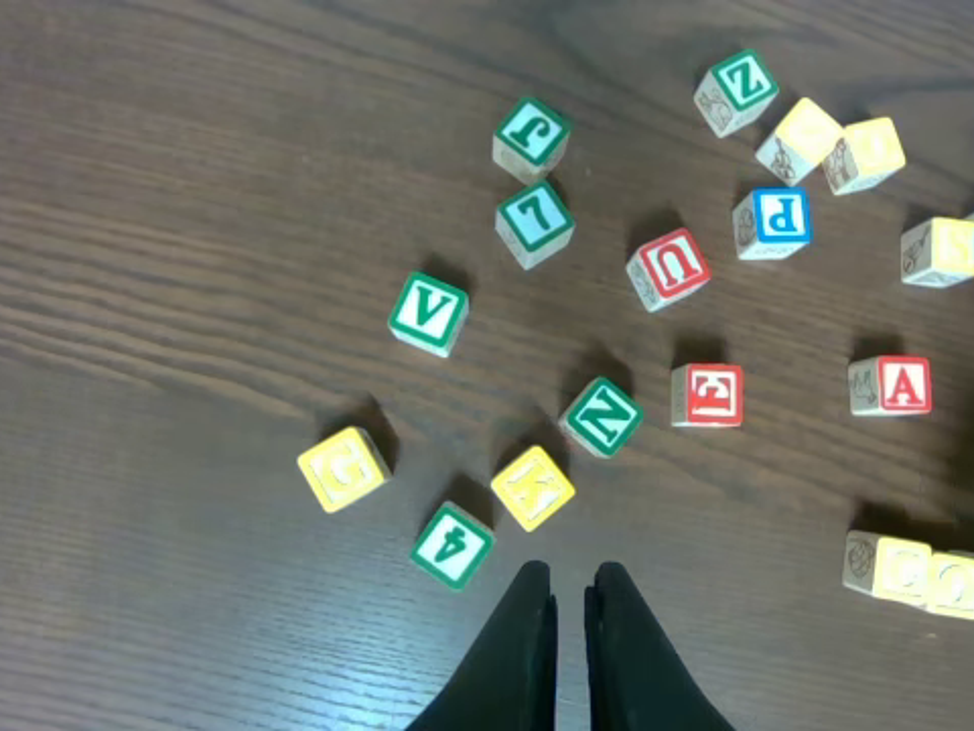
- Would a 10 millimetres gap between the fingers be too small for the yellow cube at (532, 488)? (yes/no)
= yes
- How far should the yellow cube at (532, 488) move left/right, up/down and forward/back, in the camera's frame, to reach where the yellow block at (956, 577) is? Use millimetres. A rough figure will do. Count right and down and forward as positive.
= (216, 50, 19)
